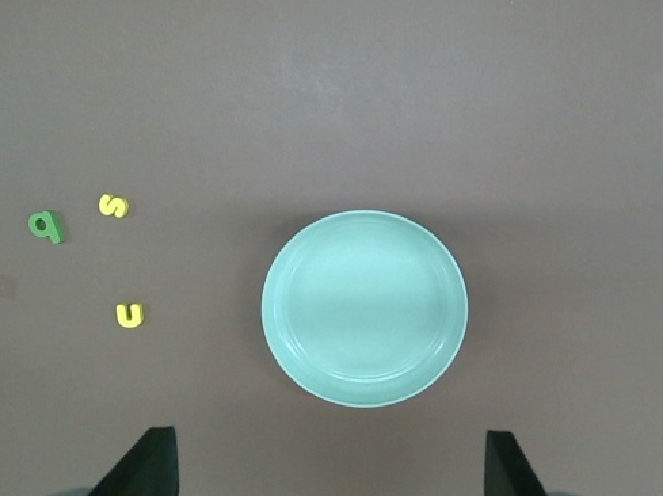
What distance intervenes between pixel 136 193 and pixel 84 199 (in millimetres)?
52

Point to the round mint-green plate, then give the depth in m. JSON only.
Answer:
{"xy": [365, 308], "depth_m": 0.522}

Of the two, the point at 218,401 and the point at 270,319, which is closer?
the point at 270,319

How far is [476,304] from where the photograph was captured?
52.0 cm

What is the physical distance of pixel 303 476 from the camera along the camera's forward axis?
57.0 centimetres

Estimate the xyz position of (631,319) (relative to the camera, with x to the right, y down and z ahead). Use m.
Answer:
(0.307, 0.073, 0.513)

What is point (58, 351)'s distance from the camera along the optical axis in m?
0.56

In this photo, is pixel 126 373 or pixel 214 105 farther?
pixel 126 373

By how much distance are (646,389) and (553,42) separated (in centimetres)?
36.7

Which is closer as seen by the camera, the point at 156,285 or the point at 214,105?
the point at 214,105

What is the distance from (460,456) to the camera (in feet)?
1.82

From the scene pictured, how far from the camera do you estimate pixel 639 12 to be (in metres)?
0.46

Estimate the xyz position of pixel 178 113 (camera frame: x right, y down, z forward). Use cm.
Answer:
(-14.3, -12.6, 50.4)

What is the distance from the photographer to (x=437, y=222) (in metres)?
0.51

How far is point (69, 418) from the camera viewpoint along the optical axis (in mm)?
573

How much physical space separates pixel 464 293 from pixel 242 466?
306mm

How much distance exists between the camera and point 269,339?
513mm

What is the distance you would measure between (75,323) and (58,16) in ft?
0.96
